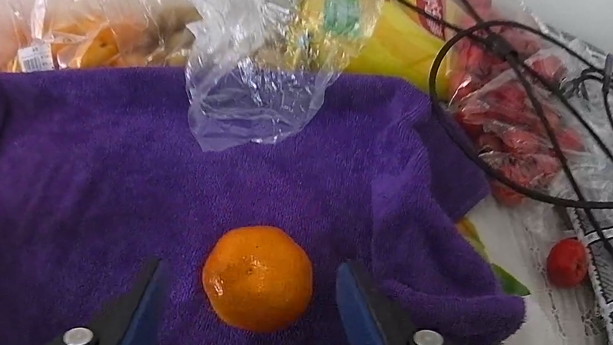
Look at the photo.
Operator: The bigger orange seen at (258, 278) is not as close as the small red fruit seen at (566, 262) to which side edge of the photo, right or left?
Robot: right
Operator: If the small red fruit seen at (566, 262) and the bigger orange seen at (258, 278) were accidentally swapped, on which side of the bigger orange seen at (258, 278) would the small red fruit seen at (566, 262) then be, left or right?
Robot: left
